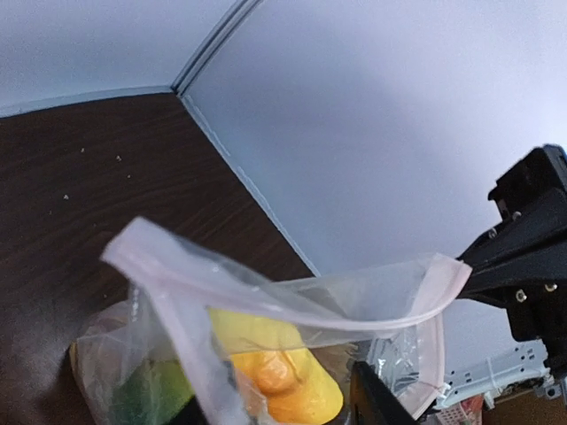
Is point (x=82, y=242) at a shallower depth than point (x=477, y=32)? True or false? true
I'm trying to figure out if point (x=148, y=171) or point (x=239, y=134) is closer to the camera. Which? The closer one is point (x=148, y=171).
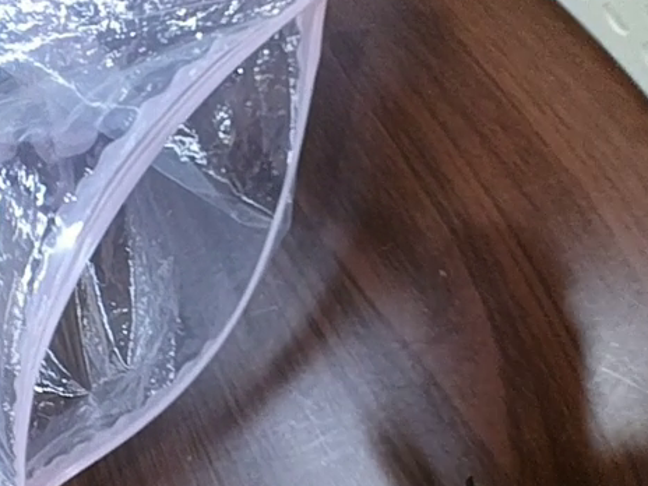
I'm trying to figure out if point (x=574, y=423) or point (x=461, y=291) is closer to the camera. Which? The closer one is point (x=574, y=423).
